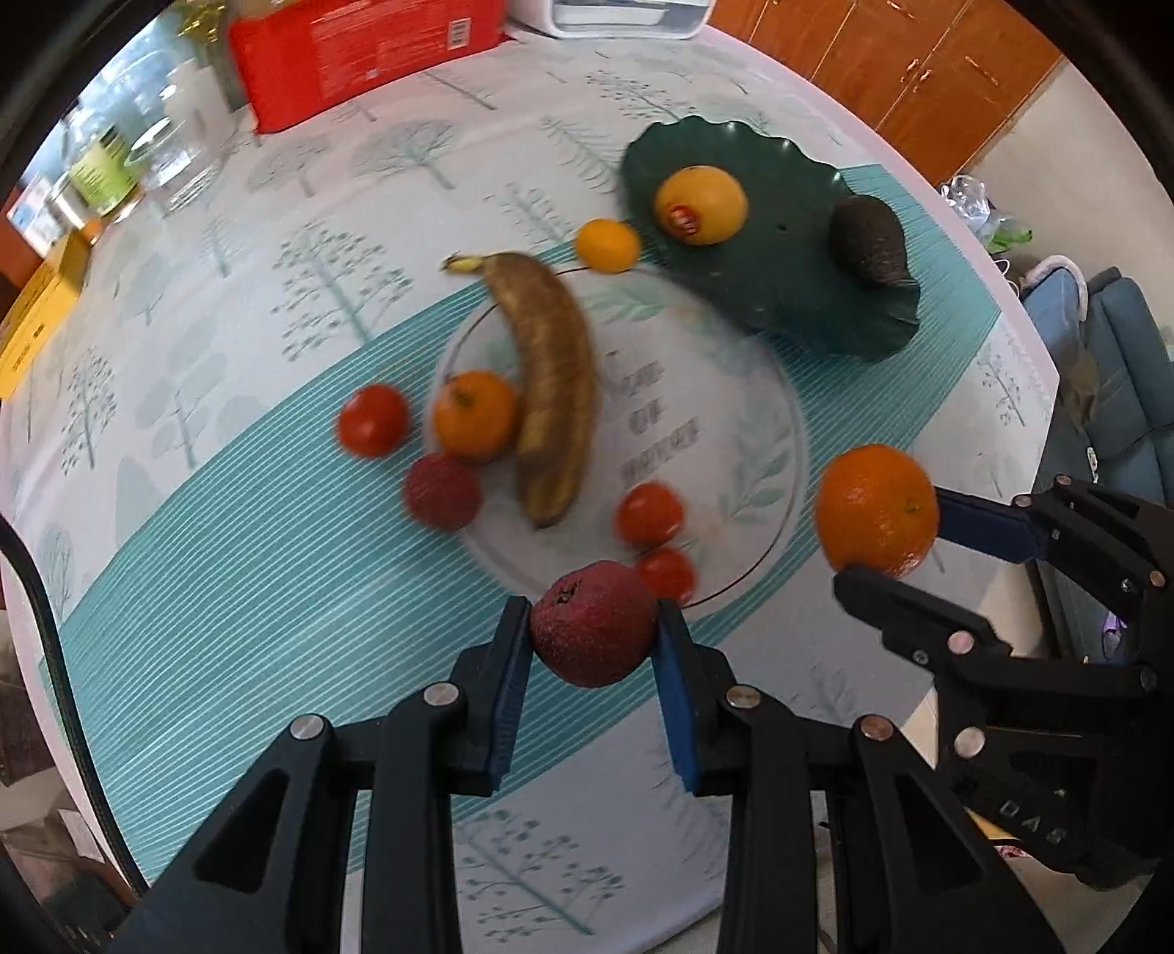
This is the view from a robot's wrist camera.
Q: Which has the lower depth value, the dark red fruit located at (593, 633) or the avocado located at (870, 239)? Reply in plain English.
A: Looking at the dark red fruit located at (593, 633) and the avocado located at (870, 239), the camera sits closer to the dark red fruit.
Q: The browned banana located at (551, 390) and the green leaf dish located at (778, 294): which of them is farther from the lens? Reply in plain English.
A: Between the green leaf dish located at (778, 294) and the browned banana located at (551, 390), the one that lies farther from the camera is the green leaf dish.
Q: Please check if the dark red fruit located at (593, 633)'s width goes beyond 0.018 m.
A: Yes
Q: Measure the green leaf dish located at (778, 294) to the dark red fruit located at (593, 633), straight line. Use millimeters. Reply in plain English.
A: Between the green leaf dish located at (778, 294) and the dark red fruit located at (593, 633), the distance is 250 mm.
